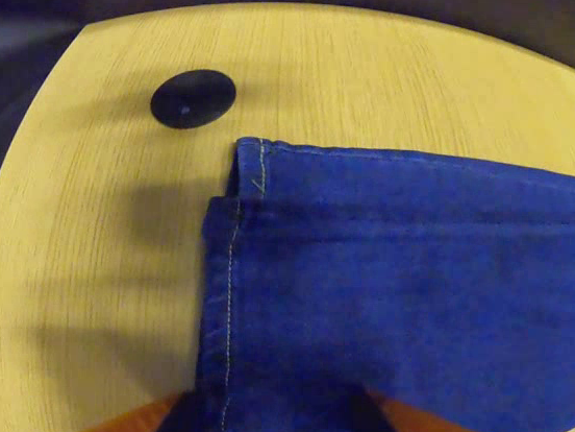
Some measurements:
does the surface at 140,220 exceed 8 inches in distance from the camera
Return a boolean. false
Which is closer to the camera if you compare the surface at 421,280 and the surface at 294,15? surface at 421,280
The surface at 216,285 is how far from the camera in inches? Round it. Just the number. 5
